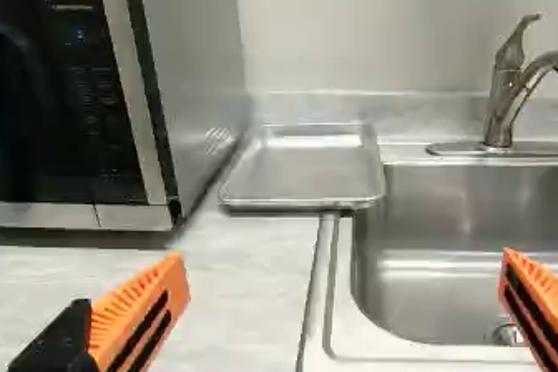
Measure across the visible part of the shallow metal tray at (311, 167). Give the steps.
Physical span: about 24.5 cm
Edges: (232, 170), (383, 165)
Span in the image = sqrt((383 - 232)^2 + (170 - 165)^2) = 151 px
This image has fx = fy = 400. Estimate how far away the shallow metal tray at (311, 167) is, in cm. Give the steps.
Depth = focal length * physical span / span in the image = 400 * 24.5 / 151 = 64.9 cm
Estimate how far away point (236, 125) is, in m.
0.72
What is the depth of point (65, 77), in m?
0.39
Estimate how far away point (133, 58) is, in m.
0.38
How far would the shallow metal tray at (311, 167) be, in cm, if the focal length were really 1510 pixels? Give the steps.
Depth = focal length * physical span / span in the image = 1510 * 24.5 / 151 = 245.0 cm
